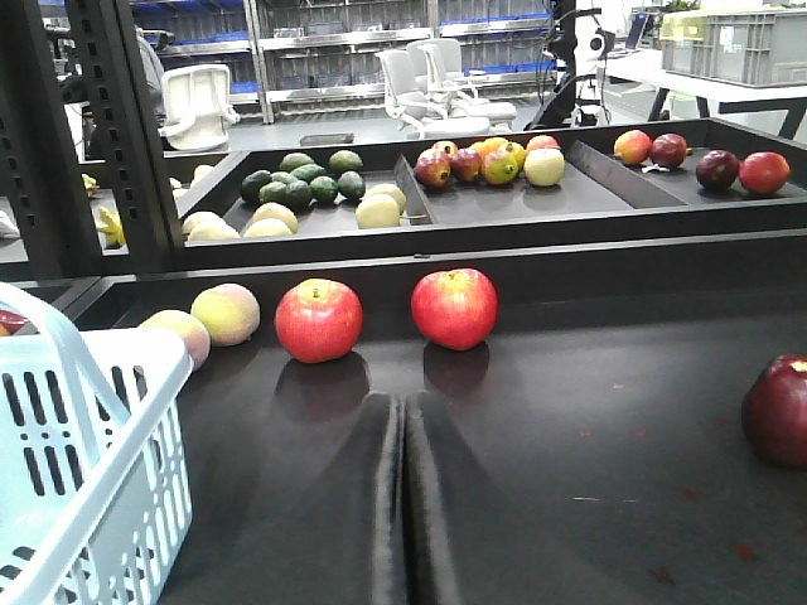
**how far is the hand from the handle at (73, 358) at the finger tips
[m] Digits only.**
0.247

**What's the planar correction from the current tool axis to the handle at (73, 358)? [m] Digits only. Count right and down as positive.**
(-0.159, 0.073)

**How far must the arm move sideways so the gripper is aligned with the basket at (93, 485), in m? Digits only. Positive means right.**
-0.149

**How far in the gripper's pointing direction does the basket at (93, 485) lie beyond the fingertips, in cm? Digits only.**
15.2

